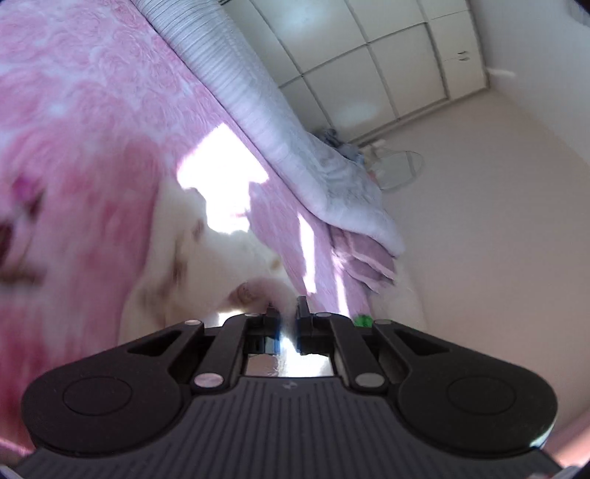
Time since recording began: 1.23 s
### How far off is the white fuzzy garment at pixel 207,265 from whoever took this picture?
14.8 in

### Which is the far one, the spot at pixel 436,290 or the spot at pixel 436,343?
the spot at pixel 436,290

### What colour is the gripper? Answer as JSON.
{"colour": "black"}

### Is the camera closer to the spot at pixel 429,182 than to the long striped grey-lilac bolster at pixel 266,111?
no

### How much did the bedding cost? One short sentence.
I can't tell its price from the photo.

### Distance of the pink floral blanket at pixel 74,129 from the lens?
8.8 in

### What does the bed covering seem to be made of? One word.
Fabric

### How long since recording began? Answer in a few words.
1.23 s

